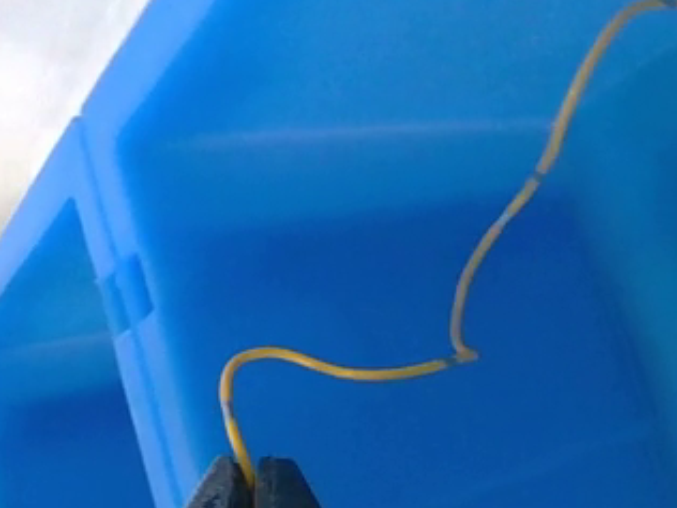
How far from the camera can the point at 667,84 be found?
0.646 ft

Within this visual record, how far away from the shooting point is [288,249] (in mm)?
172

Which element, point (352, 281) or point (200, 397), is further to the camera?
point (352, 281)

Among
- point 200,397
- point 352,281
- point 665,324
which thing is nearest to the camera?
point 200,397

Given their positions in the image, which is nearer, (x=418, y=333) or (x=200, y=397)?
(x=200, y=397)

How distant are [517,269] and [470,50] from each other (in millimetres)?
52

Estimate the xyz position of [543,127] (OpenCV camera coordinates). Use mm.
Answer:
(43, -27, 204)

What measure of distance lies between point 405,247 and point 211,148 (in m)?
0.044

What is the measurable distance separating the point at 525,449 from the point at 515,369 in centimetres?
1.6

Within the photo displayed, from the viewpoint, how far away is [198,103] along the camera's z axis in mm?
156

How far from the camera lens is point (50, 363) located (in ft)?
0.957

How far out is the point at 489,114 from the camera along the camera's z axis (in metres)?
0.191

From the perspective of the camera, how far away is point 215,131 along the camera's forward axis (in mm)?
165

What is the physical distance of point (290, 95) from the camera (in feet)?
0.530

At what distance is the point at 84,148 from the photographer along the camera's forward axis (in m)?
0.172

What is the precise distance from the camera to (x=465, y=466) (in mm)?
174

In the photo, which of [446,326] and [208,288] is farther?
[446,326]

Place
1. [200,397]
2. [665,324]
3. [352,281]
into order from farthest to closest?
[665,324], [352,281], [200,397]

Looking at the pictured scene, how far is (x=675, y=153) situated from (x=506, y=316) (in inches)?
1.91

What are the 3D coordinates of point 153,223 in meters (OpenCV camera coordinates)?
(-0.032, -0.005, 0.160)

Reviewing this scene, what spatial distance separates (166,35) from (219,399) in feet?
0.194

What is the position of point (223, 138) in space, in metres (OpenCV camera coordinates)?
(-0.021, -0.020, 0.167)
